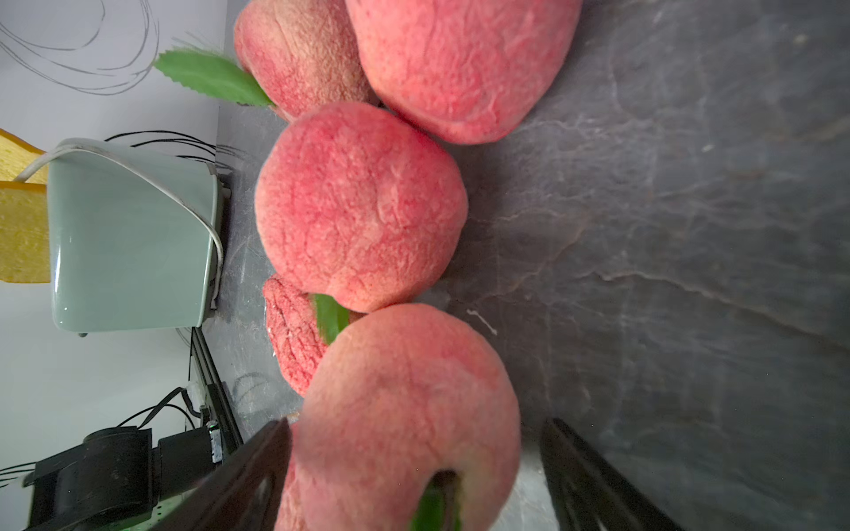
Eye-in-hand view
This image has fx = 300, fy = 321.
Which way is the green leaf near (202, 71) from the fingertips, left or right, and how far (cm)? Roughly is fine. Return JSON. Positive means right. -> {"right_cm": -10}
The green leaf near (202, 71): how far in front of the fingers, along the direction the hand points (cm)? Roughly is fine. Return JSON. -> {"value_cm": 10}
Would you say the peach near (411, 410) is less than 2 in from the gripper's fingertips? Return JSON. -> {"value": true}
